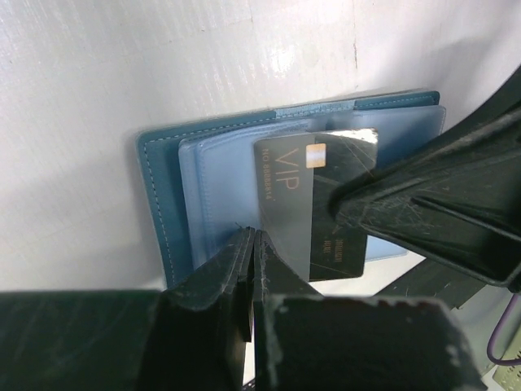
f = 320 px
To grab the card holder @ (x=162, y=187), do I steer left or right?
For alignment with the card holder @ (x=162, y=187), the direction of travel is left.

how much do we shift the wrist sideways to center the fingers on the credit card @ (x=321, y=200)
I need to move sideways to line up with the credit card @ (x=321, y=200), and the move is 3.2 cm to the right.

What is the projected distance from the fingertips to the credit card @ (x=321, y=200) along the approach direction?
The approach-axis offset between the TCP and the credit card @ (x=321, y=200) is 1.3 cm.

